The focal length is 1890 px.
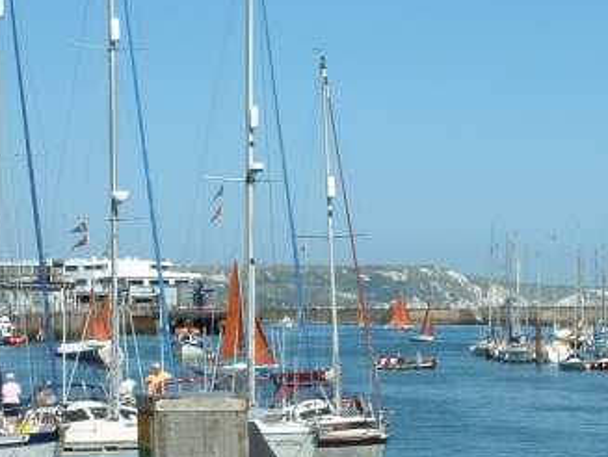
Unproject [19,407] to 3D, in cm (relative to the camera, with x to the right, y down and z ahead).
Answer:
(-677, 427, 4523)

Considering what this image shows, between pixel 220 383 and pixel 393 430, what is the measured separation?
12.0m

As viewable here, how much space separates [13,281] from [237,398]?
50.0 m

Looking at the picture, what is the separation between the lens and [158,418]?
805 cm

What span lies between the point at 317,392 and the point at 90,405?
3558cm

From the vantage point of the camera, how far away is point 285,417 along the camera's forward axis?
142ft

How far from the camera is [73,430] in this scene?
38663 mm

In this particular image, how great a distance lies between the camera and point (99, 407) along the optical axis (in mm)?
41821

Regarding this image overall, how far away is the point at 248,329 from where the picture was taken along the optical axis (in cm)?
4195

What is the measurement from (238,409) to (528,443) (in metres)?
54.7

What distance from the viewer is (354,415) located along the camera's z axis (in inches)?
1817

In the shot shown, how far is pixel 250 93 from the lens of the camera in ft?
148

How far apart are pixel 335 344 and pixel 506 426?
2622 centimetres

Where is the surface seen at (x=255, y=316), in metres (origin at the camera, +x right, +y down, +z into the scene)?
(-1.10, 2.01, 43.08)

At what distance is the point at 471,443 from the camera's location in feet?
202

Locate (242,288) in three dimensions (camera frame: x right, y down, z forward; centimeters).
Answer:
(-148, 146, 4562)

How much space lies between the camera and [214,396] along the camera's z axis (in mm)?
7994
